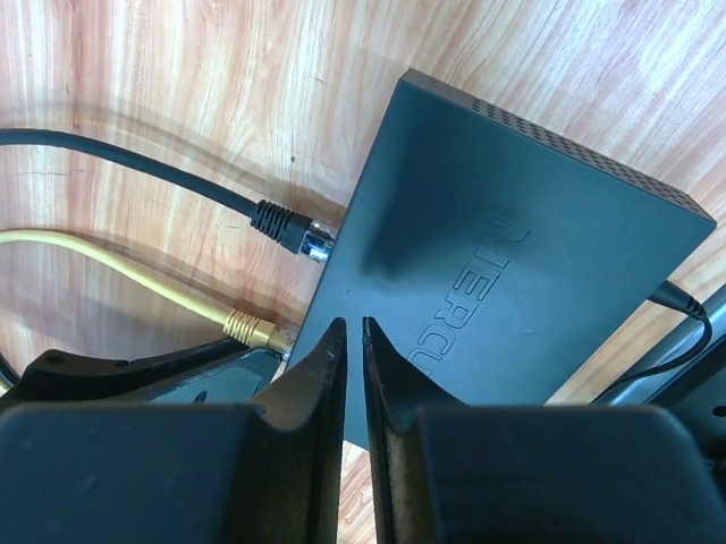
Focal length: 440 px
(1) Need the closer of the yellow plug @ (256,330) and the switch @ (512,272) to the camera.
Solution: switch
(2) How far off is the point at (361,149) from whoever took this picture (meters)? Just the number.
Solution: 0.161
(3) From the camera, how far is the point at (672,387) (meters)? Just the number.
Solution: 0.176
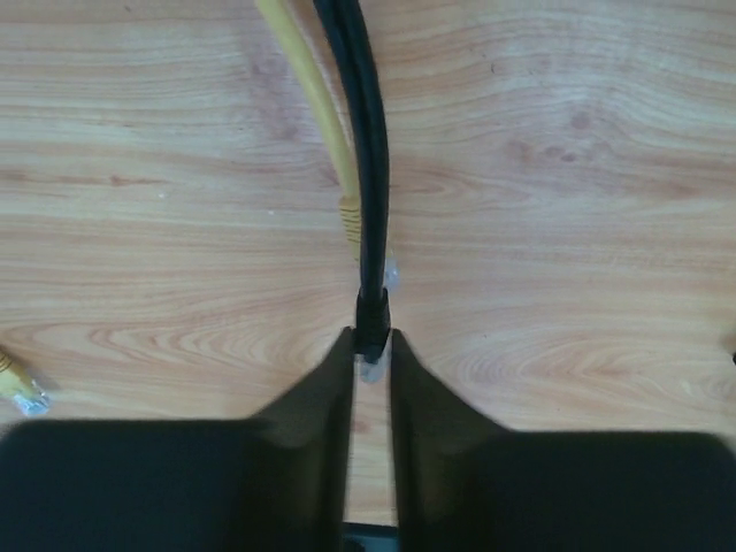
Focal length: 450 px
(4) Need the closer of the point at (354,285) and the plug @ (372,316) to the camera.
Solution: plug @ (372,316)
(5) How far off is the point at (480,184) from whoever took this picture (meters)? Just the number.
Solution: 0.147
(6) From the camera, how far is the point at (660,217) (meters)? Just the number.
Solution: 0.149
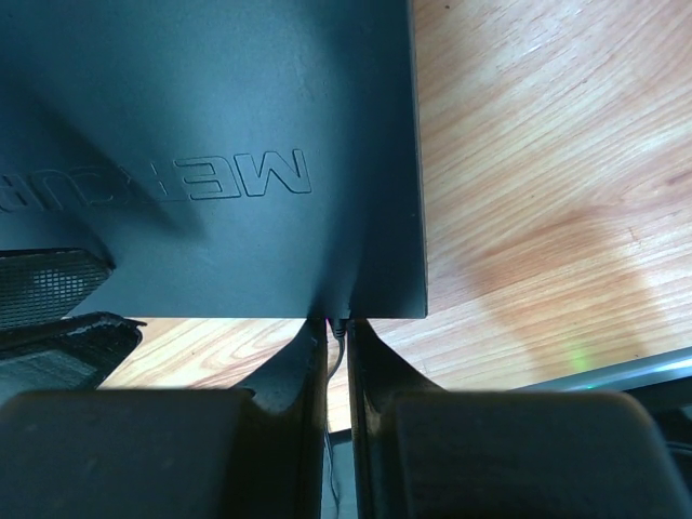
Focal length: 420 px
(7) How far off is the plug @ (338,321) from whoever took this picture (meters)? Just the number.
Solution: 0.126
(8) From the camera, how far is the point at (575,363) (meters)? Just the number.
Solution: 0.160
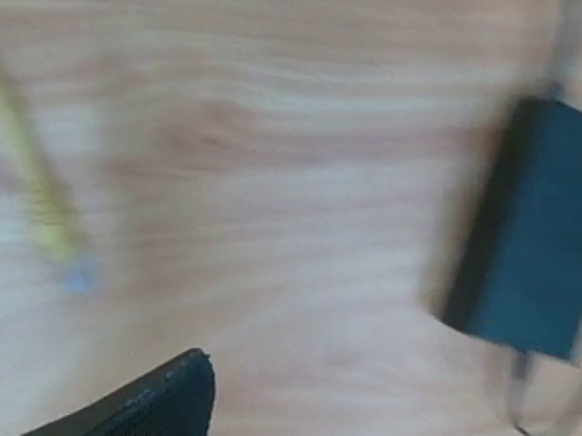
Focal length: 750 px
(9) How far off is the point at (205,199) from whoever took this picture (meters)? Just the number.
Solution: 0.308
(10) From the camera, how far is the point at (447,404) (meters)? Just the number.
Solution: 0.340
